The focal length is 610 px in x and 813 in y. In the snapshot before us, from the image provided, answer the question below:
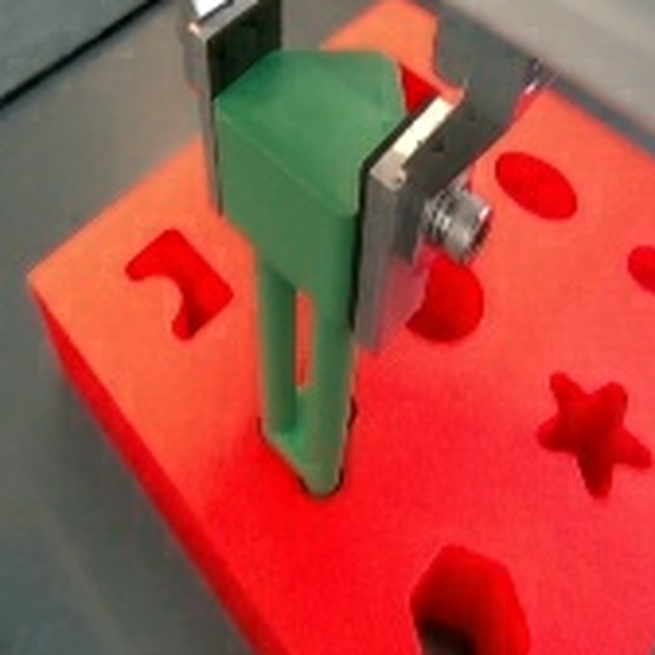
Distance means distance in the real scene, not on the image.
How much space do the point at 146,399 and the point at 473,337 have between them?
0.120 m

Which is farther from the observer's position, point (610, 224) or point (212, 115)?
point (610, 224)

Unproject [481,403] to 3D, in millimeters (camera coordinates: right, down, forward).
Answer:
(53, 20, 216)

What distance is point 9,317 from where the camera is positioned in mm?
290

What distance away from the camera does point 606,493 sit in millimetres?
204

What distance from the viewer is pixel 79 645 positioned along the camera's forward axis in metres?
0.217

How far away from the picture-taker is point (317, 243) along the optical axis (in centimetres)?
12.2

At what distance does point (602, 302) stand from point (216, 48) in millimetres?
176

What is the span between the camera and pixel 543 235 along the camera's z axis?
257mm

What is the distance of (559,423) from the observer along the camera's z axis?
0.758ft

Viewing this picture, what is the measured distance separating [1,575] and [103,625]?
0.046 m

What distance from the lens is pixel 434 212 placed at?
0.365 ft

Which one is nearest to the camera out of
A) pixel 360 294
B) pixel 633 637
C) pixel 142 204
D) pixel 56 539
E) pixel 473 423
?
pixel 360 294

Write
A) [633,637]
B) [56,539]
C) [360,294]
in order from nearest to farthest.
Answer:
[360,294] < [633,637] < [56,539]

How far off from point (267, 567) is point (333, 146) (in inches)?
4.11

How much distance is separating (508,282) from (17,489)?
0.212 metres

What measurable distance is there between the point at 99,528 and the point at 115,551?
11mm

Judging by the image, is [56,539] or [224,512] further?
[56,539]

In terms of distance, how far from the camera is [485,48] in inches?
3.80

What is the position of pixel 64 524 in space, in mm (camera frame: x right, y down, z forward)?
(-108, 61, 240)

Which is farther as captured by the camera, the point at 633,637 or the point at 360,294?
the point at 633,637

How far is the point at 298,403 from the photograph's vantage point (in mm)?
196

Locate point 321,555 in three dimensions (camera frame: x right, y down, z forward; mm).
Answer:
(-2, 53, 186)
